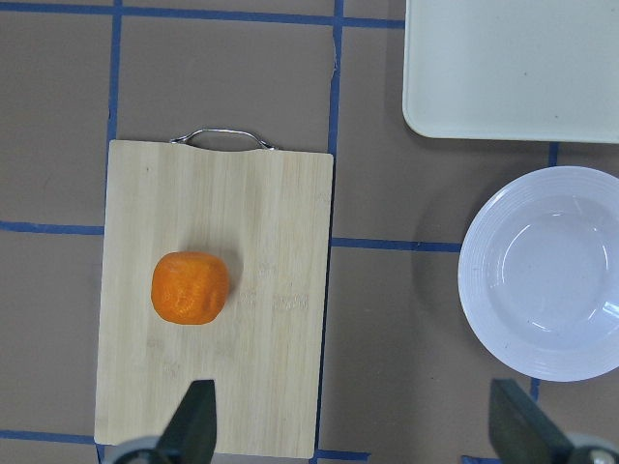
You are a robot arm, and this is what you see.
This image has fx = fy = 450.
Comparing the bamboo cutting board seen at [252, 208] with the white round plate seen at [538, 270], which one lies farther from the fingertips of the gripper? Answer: white round plate
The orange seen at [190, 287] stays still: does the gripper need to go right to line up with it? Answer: No.
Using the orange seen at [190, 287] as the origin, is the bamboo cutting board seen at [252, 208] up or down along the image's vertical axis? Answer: up
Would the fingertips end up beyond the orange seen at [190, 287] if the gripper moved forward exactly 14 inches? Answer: Yes.
